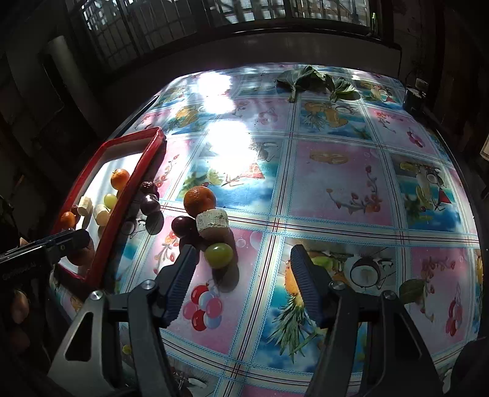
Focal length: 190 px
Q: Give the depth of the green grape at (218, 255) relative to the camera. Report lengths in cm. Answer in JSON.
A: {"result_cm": 16}
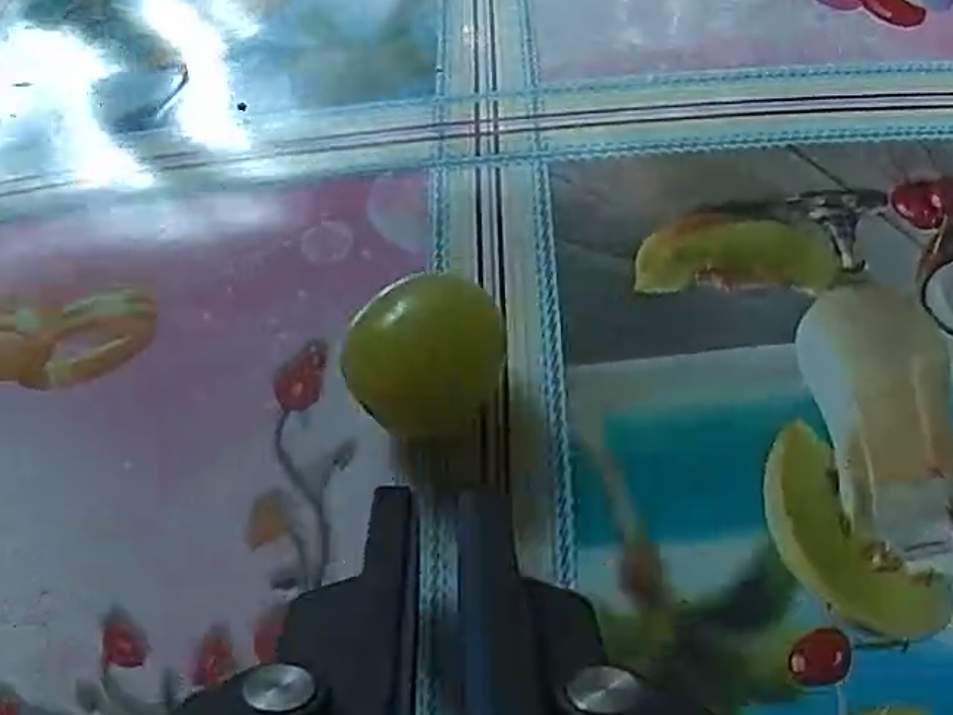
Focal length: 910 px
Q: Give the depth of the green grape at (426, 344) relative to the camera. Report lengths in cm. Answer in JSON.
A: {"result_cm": 13}
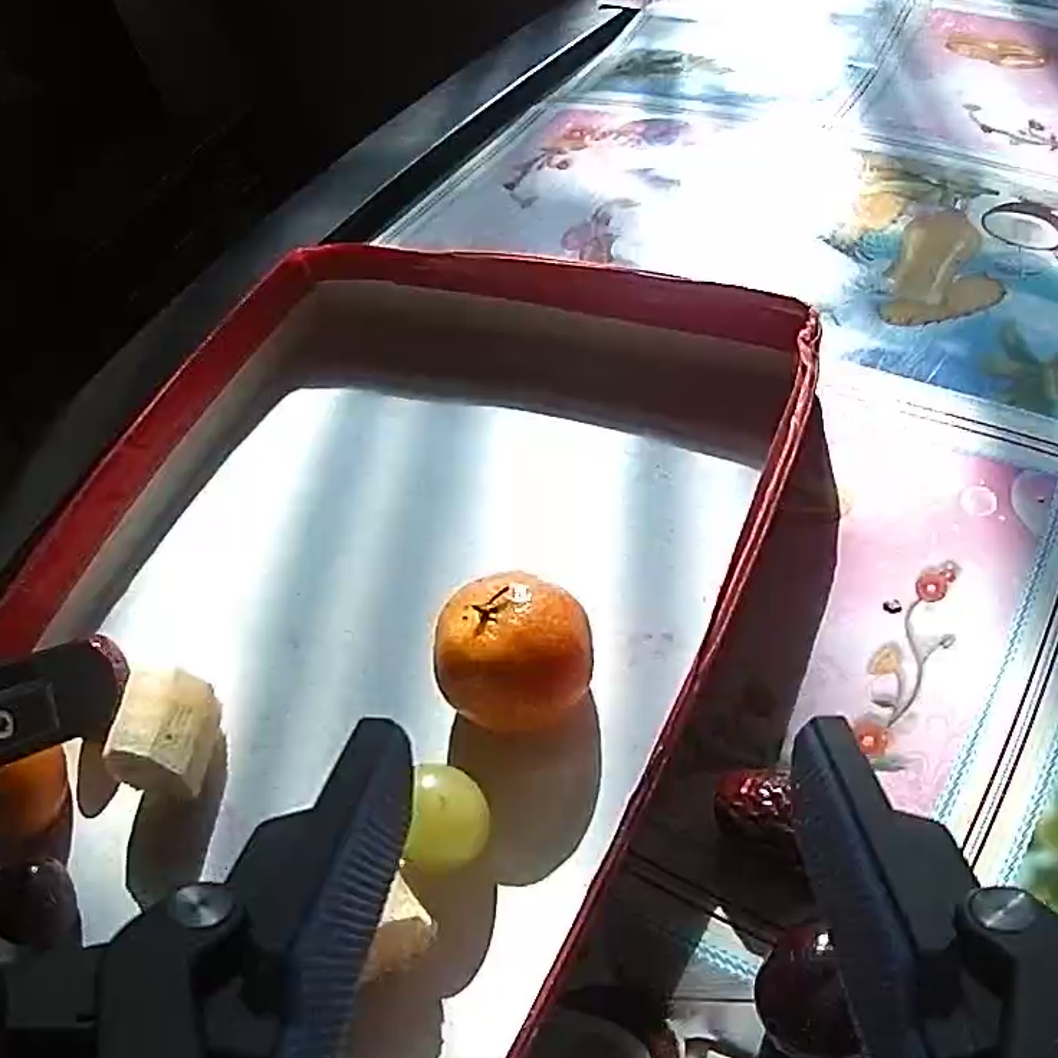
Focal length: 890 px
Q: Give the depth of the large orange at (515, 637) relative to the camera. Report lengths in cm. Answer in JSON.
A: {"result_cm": 19}
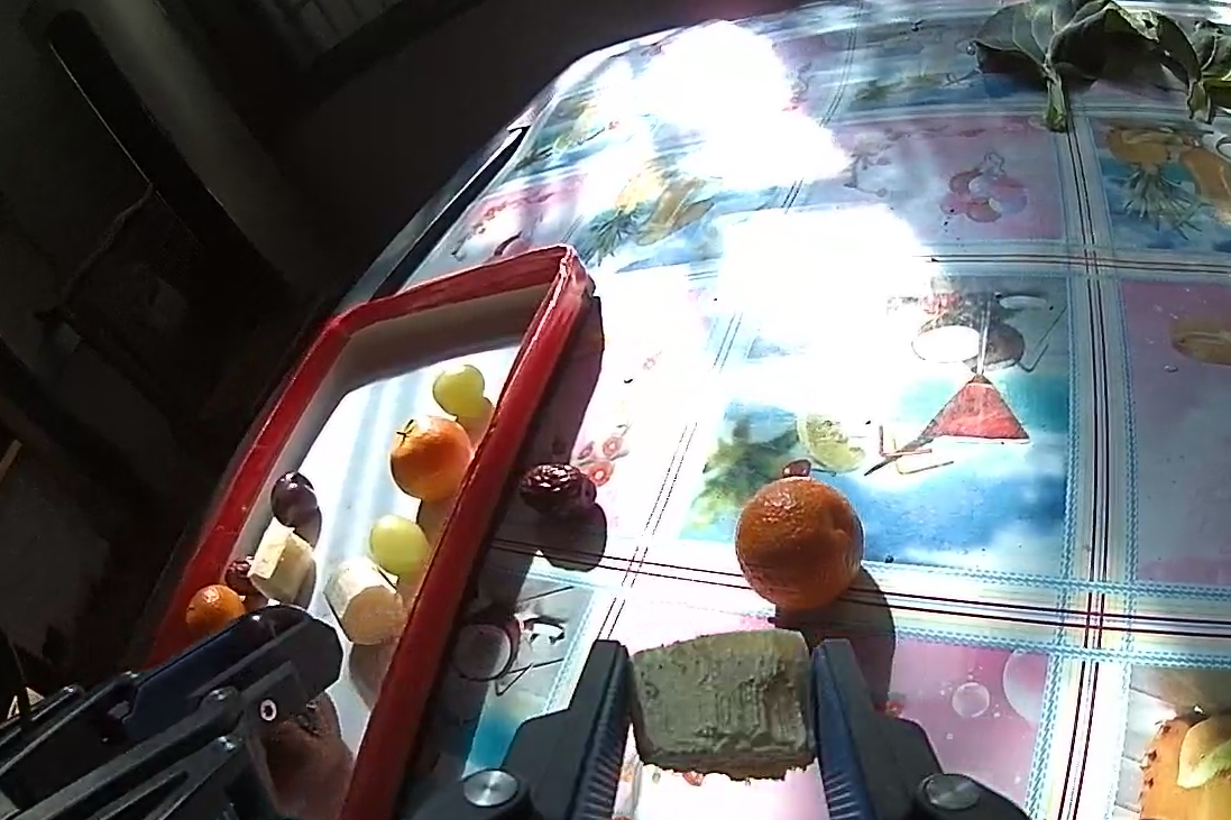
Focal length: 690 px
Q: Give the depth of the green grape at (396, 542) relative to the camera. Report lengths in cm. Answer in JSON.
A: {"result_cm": 25}
